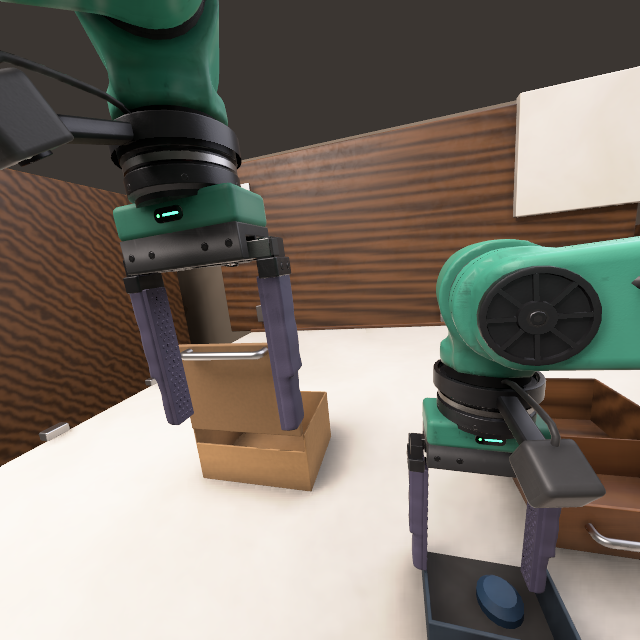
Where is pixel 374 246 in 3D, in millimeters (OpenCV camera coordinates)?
(261, -352, 1349)

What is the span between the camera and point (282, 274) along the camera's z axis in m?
0.16

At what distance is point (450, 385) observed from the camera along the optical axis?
0.19 meters

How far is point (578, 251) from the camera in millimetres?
106

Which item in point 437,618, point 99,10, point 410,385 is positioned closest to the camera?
point 99,10

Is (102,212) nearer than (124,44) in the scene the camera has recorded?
No

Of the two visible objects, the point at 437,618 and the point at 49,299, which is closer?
the point at 437,618

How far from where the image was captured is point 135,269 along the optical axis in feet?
0.56

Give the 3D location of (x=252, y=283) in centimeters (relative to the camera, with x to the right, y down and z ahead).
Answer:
(-37.2, -20.1, 155.3)

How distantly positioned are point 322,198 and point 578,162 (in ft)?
3.32

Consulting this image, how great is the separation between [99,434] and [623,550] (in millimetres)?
841

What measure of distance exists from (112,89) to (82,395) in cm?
143.1

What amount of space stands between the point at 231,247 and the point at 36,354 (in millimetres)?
1332

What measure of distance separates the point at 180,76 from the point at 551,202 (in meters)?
1.43

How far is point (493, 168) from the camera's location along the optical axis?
3.820ft

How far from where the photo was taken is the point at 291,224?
1428 mm

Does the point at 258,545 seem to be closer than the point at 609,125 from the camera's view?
Yes

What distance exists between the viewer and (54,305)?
109.0 centimetres

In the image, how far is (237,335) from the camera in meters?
2.05

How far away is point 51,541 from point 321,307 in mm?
1226

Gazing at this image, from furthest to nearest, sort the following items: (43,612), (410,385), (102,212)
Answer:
(102,212) > (410,385) > (43,612)

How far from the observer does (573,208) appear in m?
1.10

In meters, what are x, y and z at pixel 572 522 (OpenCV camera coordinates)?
(0.252, 0.202, 0.282)
